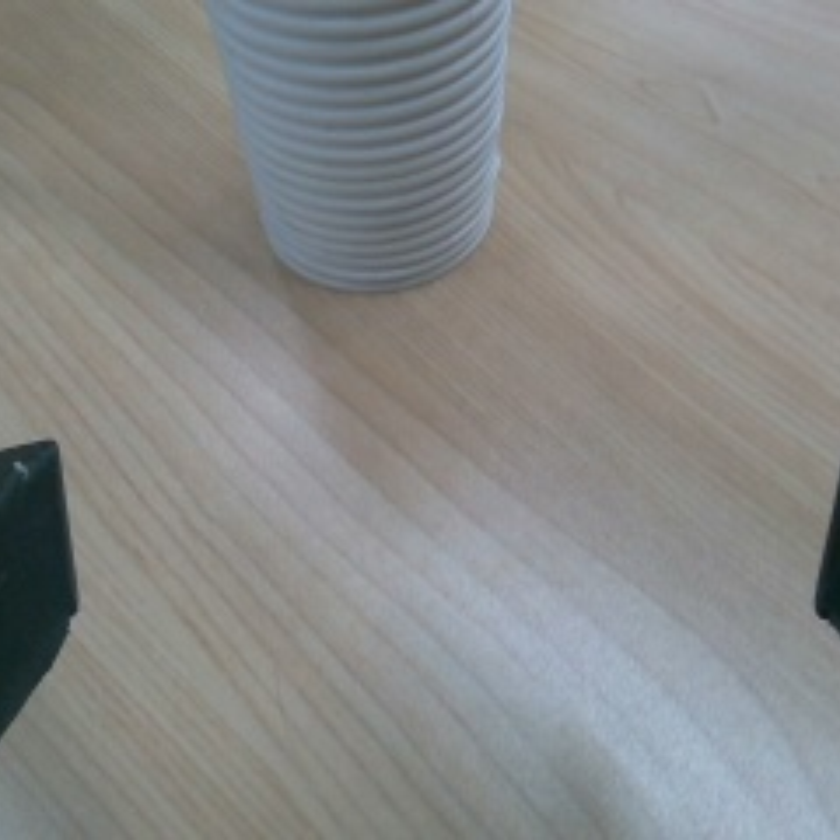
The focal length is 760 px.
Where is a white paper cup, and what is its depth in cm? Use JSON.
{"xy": [365, 78], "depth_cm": 16.2}
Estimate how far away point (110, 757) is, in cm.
16.0
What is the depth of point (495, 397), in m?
0.200
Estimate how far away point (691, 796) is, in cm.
14.8
